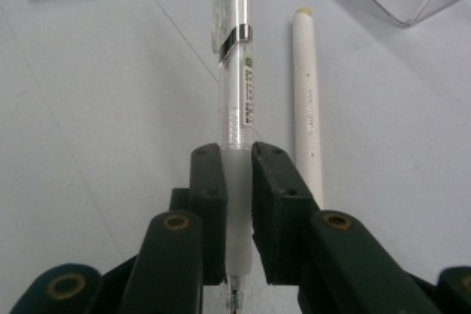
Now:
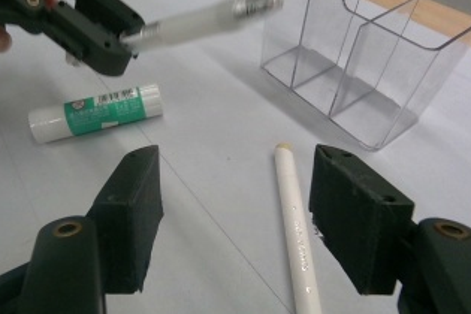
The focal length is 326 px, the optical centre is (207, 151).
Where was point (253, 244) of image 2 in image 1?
[259, 111]
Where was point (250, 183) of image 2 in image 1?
[262, 50]
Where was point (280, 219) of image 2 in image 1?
[290, 88]
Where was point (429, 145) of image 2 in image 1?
[469, 25]
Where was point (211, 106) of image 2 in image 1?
out of view
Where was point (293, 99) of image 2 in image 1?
out of view
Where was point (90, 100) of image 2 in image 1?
out of view
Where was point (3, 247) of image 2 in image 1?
[0, 96]
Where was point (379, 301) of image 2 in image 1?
[380, 172]
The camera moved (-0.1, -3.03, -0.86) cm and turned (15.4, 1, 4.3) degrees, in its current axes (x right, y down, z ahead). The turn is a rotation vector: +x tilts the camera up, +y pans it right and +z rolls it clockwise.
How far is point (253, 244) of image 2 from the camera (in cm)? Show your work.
Same point in image 1: (259, 111)
Lens distortion: small
Without the rotation = (259, 111) rotated by (-15.4, -1, -4.3) degrees = (253, 195)
Parallax in y = 195 - 244 = -49 px
Pixels from centre = 195 - 151 = 44 px
Depth = (focal length · move down - pixels from centre · move ahead) / parallax = (326 · (-3.03) - 44 · (-0.86)) / (-49) = (-987.78 - (-37.84)) / (-49) = -949.94 / (-49) = 19.4 cm
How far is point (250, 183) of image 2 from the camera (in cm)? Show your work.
Same point in image 1: (262, 50)
Lens distortion: small
Without the rotation = (262, 50) rotated by (-15.4, -1, -4.3) degrees = (250, 137)
Parallax in y = 137 - 183 = -46 px
Pixels from centre = 137 - 151 = -14 px
Depth = (focal length · move down - pixels from centre · move ahead) / parallax = (326 · (-3.03) - (-14) · (-0.86)) / (-46) = (-987.78 - 12.04) / (-46) = -999.82 / (-46) = 21.7 cm
